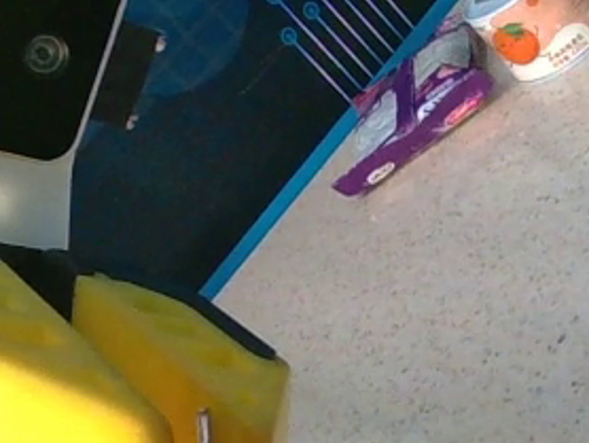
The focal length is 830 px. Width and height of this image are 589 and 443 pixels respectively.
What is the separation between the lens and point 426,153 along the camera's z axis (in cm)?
63.3

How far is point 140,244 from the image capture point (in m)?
0.77

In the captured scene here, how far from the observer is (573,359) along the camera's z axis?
0.37 metres

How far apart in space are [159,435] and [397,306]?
42.7 cm

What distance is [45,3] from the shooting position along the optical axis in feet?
0.51

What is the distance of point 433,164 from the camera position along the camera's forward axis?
610 millimetres

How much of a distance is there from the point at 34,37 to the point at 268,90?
67.3 cm

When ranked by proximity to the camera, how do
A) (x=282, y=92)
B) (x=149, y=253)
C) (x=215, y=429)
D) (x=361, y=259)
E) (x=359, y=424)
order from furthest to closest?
1. (x=282, y=92)
2. (x=149, y=253)
3. (x=361, y=259)
4. (x=359, y=424)
5. (x=215, y=429)

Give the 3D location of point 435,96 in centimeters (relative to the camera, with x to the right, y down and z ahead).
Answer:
(10.0, -9.0, 61.0)

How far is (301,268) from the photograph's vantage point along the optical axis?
0.64 meters

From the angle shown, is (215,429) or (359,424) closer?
(215,429)

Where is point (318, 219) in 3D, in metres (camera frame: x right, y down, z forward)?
(0.019, -0.002, 0.691)

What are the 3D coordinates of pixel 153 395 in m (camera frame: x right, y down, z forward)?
(-0.020, 0.025, 0.117)

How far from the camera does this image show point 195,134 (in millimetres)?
795

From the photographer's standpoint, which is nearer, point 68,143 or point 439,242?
point 68,143

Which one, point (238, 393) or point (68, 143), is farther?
point (68, 143)

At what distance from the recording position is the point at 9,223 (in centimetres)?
16.5

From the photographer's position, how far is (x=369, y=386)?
46.9 cm

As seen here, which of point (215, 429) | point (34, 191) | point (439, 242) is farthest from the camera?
point (439, 242)

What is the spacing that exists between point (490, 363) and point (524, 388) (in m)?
0.03

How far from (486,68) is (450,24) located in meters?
0.06

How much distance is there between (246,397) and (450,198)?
0.46 m

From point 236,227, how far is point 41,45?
0.66 m
